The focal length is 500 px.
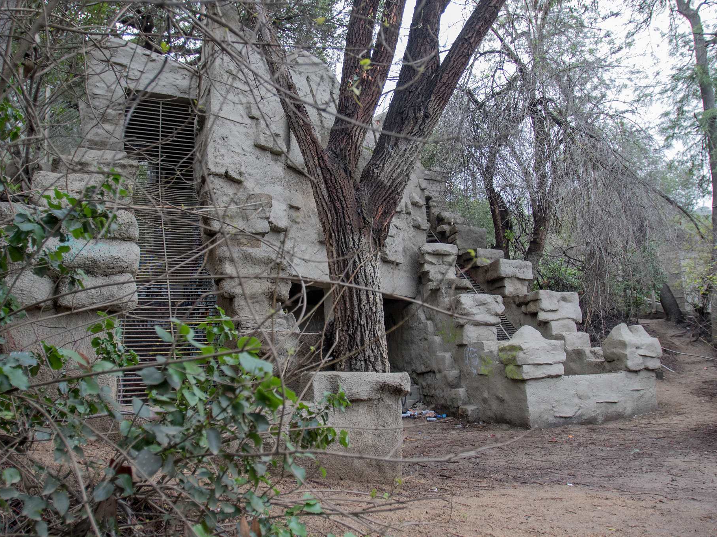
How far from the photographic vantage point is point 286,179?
5.64m

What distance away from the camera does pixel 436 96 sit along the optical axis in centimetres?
413

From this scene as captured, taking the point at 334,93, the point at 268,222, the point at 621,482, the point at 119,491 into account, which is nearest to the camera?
the point at 119,491

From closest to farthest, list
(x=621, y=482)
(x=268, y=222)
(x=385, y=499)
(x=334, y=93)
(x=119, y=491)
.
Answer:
(x=119, y=491) → (x=385, y=499) → (x=621, y=482) → (x=268, y=222) → (x=334, y=93)

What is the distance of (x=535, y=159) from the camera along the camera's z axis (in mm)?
6471

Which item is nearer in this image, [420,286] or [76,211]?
[76,211]

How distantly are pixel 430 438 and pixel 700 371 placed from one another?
14.5 feet

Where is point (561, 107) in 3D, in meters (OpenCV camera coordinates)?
(2.63, -2.08, 6.46)

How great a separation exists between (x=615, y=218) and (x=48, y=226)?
622cm

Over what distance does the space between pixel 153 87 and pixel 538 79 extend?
4698 mm

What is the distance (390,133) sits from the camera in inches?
60.1

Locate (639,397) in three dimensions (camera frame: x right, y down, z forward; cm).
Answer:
(301, 139, 537)

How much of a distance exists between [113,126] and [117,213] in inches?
110

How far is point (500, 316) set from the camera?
21.3ft

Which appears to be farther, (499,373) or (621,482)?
(499,373)

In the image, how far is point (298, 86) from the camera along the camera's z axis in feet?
19.5

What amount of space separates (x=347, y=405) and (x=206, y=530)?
3.58ft

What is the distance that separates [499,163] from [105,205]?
569 centimetres

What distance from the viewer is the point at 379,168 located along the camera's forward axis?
407cm

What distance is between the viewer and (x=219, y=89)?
527cm

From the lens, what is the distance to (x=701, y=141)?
8124mm

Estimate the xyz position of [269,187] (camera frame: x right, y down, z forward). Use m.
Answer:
(-0.98, -0.90, 5.50)
